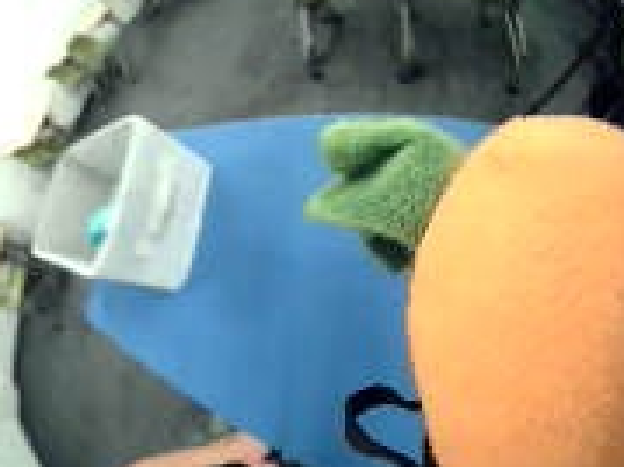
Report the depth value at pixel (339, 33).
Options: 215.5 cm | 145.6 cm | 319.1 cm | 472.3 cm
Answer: 145.6 cm
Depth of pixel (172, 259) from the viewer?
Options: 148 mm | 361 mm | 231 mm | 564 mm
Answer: 361 mm
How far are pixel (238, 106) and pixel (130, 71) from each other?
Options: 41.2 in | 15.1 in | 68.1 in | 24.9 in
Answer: 68.1 in
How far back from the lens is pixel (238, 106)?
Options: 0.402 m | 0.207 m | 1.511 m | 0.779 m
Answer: 1.511 m
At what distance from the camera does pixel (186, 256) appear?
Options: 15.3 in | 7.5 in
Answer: 15.3 in
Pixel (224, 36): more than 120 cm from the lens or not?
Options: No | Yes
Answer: Yes
